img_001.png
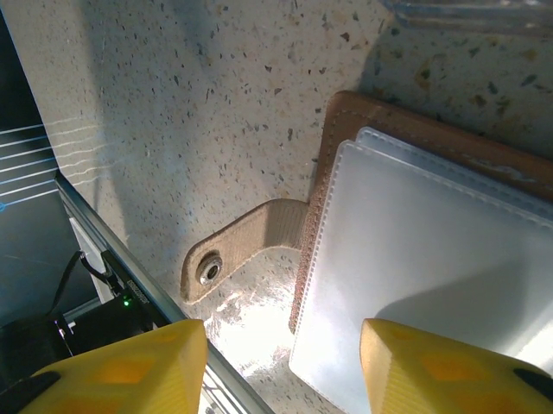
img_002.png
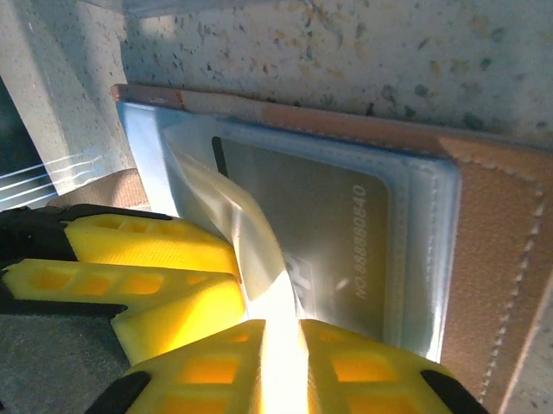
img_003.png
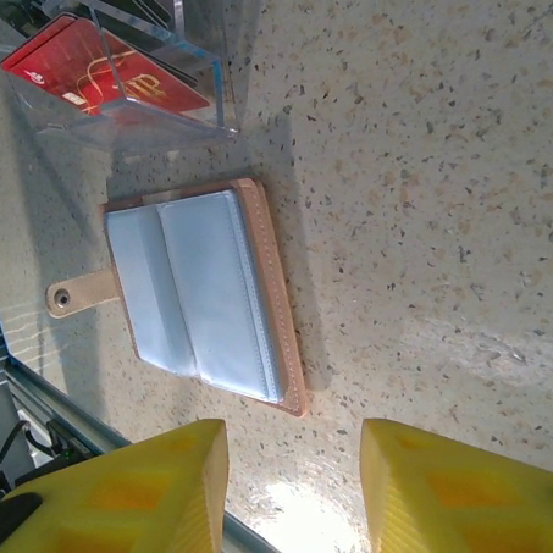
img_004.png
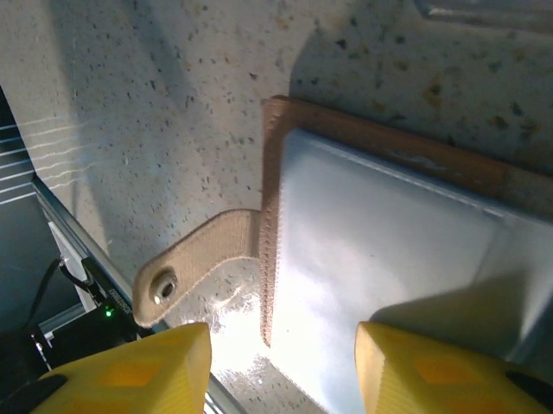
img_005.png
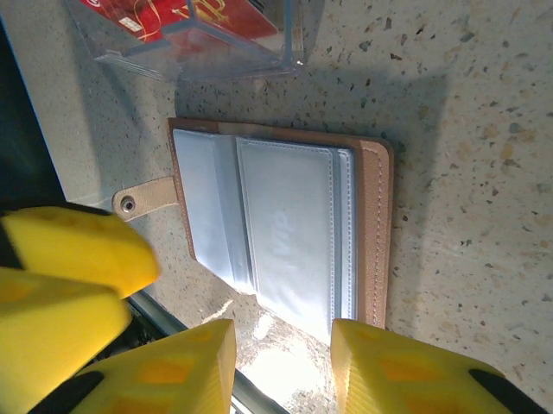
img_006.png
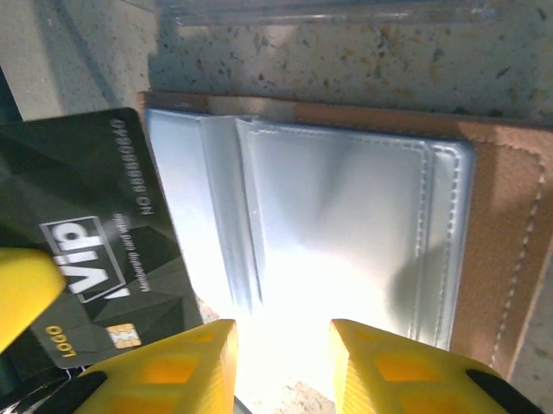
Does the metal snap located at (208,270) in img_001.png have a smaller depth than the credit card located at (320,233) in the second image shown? No.
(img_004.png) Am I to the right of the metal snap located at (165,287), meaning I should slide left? Yes.
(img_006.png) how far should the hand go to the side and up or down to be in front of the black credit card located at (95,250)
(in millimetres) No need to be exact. 56 left / 17 up
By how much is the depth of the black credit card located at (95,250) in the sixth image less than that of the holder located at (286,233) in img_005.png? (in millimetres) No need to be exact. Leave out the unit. 56
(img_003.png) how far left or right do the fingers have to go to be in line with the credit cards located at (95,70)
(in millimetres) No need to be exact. 77 left
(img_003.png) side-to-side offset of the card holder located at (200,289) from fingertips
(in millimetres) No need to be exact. 43 left
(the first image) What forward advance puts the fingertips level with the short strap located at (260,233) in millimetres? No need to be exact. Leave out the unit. 32
